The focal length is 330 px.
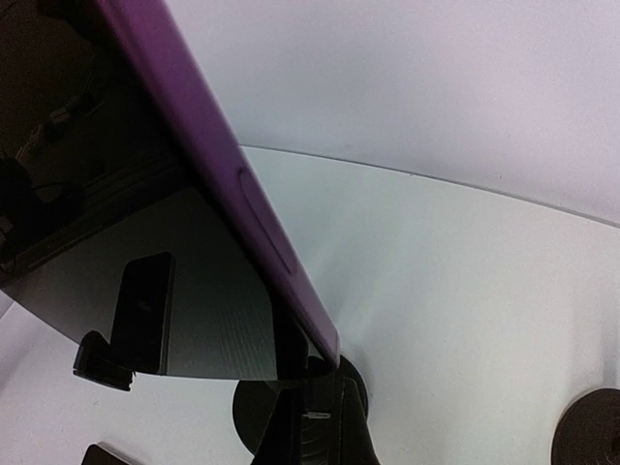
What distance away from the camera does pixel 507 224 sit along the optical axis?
1.142 ft

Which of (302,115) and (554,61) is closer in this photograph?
(554,61)

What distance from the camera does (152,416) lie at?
260mm

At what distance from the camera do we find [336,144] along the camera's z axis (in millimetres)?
500

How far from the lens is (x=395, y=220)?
385 millimetres

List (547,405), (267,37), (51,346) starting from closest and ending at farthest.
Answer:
1. (547,405)
2. (51,346)
3. (267,37)

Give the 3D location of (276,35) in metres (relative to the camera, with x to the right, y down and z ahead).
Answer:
(-0.037, -0.275, 0.406)

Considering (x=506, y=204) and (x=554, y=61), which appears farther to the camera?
(x=506, y=204)

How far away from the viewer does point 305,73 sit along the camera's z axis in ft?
1.418

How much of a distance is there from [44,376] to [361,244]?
0.422m

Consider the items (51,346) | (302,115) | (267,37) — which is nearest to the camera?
(51,346)

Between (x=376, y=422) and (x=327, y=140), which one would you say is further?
(x=327, y=140)

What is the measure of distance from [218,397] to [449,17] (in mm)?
453

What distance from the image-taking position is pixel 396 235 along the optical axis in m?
0.368

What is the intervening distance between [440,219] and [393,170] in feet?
0.363

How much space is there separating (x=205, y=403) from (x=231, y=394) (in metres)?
0.025

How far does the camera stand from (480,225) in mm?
355

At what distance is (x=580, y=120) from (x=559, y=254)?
0.162 m

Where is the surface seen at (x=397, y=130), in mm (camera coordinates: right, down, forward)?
(129, -141, 430)

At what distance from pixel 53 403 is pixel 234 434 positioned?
22.9 cm

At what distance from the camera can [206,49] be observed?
47.5 cm

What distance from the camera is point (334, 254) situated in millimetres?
365

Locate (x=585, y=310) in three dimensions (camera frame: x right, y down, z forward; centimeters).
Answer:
(28.9, 7.9, 25.0)
